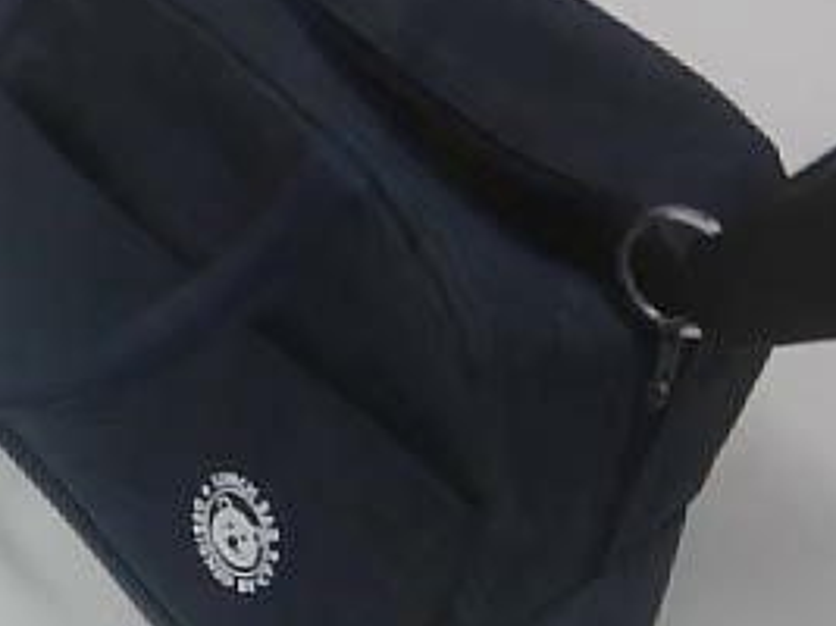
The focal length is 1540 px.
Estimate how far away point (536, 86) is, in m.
0.381
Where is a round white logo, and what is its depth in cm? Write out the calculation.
Pixel: (239, 530)
Edge pixels: (216, 473), (255, 592)
Apparent size = sqrt((255 - 216)^2 + (592 - 473)^2) = 125 px
Physical size: about 3.5 cm
Depth = focal length * physical size / apparent size = 1540 * 3.5 / 125 = 43.1 cm
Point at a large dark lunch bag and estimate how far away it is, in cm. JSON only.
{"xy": [320, 167], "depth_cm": 33.3}
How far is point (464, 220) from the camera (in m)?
0.348
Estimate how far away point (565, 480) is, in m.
0.345
